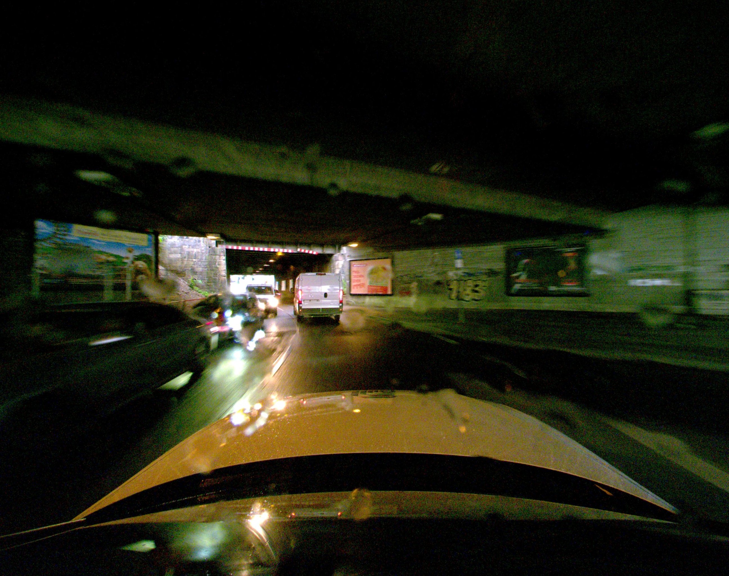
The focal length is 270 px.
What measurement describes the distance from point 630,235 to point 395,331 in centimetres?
1308

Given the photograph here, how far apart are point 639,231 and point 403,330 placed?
13046 mm

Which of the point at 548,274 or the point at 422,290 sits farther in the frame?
the point at 422,290

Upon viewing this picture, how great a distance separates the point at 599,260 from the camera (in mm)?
13992

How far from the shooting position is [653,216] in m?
13.0

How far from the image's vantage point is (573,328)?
8.57 metres

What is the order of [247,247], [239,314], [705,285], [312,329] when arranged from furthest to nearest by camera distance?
[247,247] > [705,285] > [312,329] > [239,314]

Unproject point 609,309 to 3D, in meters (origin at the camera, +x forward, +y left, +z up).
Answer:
(13.78, -12.14, -1.16)

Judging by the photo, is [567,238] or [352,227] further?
[567,238]

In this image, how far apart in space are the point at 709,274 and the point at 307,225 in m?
18.1

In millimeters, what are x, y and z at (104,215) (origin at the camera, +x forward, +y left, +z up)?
(10564, 10273, 2698)

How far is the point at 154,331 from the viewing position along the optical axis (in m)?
3.92

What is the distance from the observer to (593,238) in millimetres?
14097

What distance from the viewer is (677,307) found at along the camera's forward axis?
12.5m

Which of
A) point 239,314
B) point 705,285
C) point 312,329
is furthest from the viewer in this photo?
point 705,285

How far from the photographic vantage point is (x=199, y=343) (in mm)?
4971

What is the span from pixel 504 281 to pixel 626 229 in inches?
234

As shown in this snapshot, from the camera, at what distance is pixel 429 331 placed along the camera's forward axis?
965cm

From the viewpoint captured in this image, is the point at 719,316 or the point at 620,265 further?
the point at 620,265

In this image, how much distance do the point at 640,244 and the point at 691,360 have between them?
11.2 metres

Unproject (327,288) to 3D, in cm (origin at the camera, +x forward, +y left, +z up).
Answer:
(1197, 186, -8)

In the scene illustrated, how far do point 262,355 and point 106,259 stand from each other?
1105 cm

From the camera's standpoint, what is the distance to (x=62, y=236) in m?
10.9
